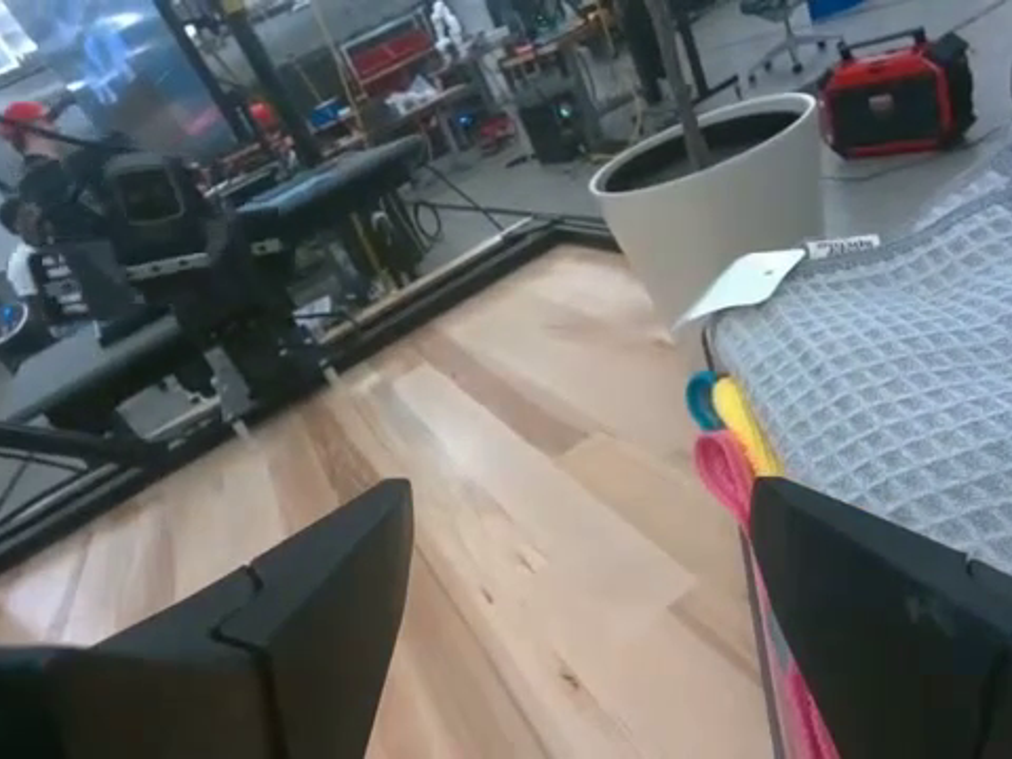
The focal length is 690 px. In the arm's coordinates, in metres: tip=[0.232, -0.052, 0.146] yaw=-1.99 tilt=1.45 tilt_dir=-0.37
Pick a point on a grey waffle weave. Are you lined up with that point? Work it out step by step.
Grey waffle weave: pixel (958, 361)
Where the gripper would land if lowered vertically: below the picture
Error right in the picture ≈ 0.099 m
Error up in the picture ≈ 0.082 m
Picture right, in the arm's axes = (cos(yaw), sin(yaw)) = (cos(-1.99), sin(-1.99)) = (-0.407, -0.913)
Picture up, in the arm's axes = (-sin(yaw), cos(yaw)) = (0.913, -0.407)
Move = error right × picture right + error up × picture up = 0.099 × (-0.407, -0.913) + 0.082 × (0.913, -0.407) = (0.035, -0.124) m
Goal = tip + move = (0.232, -0.052) + (0.035, -0.124) = (0.267, -0.176) m
Distance to move = √(0.035² + (-0.124)²) = 0.129 m
Lined up (within 0.02 m)? 0.129 ≥ 0.02, so no
